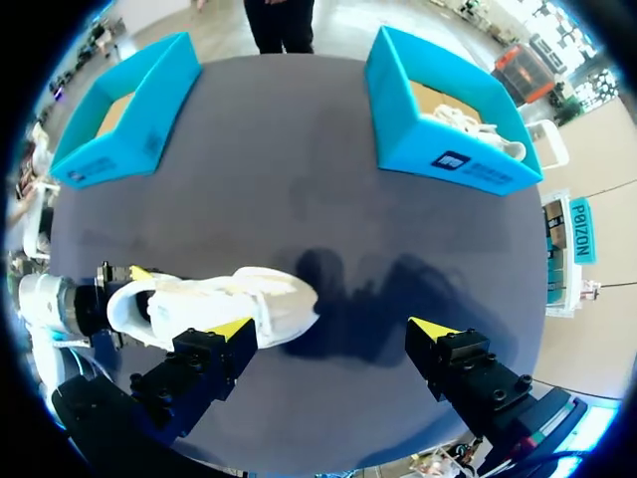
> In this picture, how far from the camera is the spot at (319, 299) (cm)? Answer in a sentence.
The range from the camera to the spot at (319, 299) is 29.4 centimeters.
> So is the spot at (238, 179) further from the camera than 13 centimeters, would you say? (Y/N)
Y
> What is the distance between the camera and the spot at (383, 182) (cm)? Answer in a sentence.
The spot at (383, 182) has a depth from the camera of 33.2 centimeters.
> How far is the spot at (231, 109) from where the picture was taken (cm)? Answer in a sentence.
In this image, the depth of the spot at (231, 109) is roughly 30.1 centimeters.
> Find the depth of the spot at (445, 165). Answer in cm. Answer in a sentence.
From the viewpoint of this photo, the spot at (445, 165) is 30.0 centimeters away.
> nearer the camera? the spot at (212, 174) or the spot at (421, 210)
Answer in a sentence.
In this photo, of the spot at (212, 174) and the spot at (421, 210), the one closer to the camera is the spot at (212, 174).
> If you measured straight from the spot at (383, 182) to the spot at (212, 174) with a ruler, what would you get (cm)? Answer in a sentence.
The spot at (383, 182) and the spot at (212, 174) sit about 28.3 centimeters from each other.
